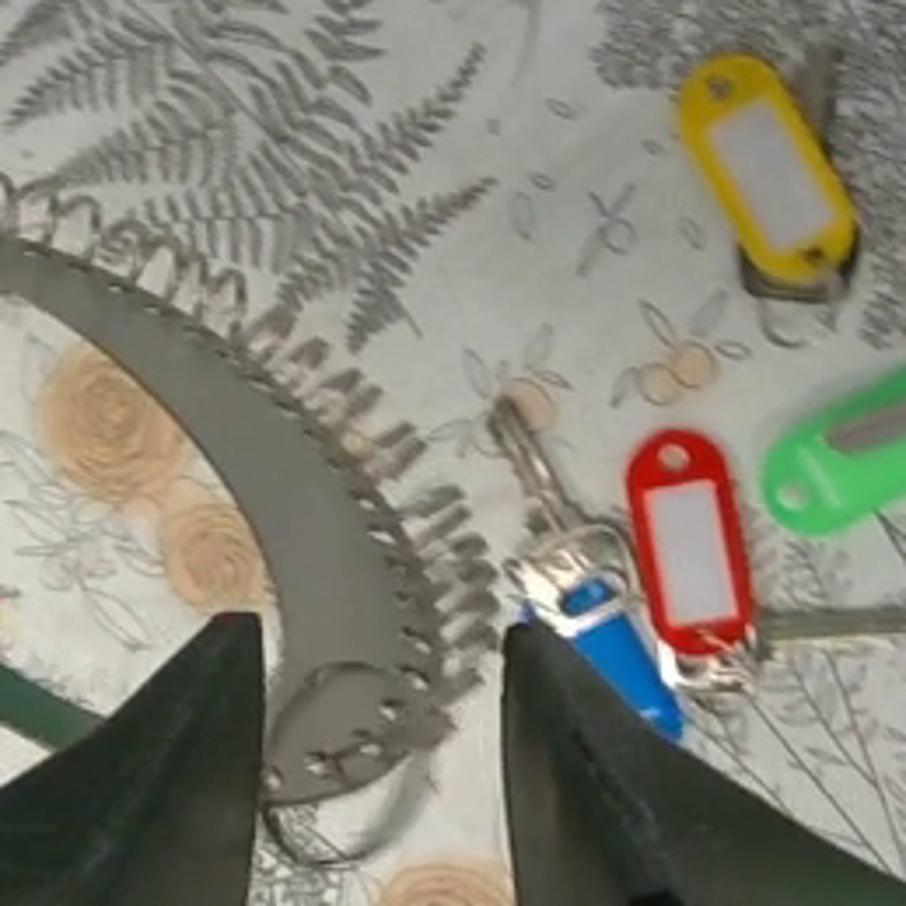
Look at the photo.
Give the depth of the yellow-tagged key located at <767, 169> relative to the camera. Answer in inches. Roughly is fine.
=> Depth: 11in.
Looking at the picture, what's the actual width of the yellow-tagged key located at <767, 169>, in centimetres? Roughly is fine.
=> Just about 2cm.
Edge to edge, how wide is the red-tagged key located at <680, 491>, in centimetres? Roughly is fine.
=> 2cm
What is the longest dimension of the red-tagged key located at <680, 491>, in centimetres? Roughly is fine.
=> It's 5cm long.
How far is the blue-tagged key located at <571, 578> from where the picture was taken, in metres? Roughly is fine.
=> Close to 0.30m.
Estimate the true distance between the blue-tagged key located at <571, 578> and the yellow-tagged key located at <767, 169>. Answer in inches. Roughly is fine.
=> Approximately 4in.
